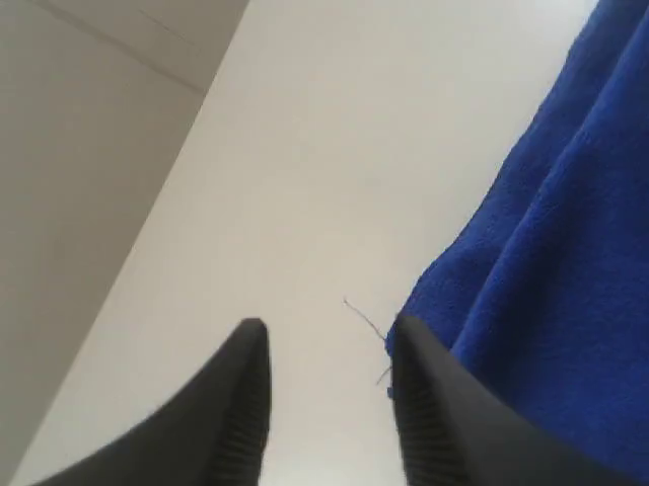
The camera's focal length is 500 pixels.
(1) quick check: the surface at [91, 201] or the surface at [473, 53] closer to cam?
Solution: The surface at [473, 53]
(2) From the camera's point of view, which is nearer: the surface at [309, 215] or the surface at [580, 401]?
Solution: The surface at [580, 401]
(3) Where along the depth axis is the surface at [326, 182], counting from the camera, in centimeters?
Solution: 30.4cm
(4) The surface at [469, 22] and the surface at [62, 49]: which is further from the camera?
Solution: The surface at [62, 49]
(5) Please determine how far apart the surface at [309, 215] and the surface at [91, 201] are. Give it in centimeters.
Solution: 29.4cm
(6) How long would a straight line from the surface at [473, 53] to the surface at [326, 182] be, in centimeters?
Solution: 10.8cm
